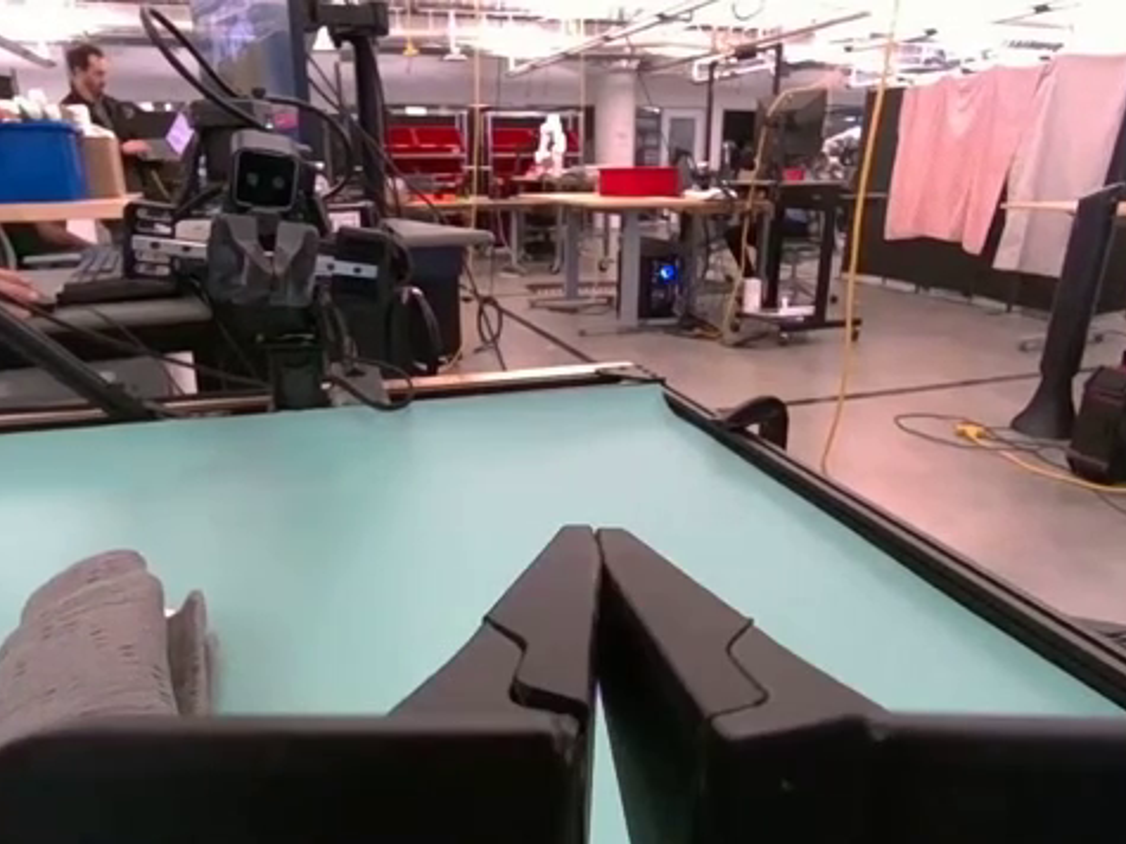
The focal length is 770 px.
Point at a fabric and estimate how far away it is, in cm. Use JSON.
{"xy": [968, 114], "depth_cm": 356.3}
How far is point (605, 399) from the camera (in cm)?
73.6
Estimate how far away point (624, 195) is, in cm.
339.3
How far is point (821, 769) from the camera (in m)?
0.043
